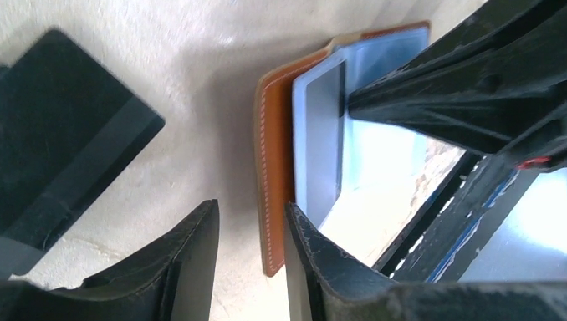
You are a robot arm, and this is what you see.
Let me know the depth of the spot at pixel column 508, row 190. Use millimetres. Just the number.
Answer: 378
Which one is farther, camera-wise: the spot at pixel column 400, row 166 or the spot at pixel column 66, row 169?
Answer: spot at pixel column 400, row 166
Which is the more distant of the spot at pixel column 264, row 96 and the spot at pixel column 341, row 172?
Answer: spot at pixel column 341, row 172
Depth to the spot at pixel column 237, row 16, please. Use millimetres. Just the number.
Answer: 163
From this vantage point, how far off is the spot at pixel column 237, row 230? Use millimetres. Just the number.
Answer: 212
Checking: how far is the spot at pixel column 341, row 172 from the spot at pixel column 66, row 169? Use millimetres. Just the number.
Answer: 146
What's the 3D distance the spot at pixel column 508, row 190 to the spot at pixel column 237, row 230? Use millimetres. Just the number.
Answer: 307
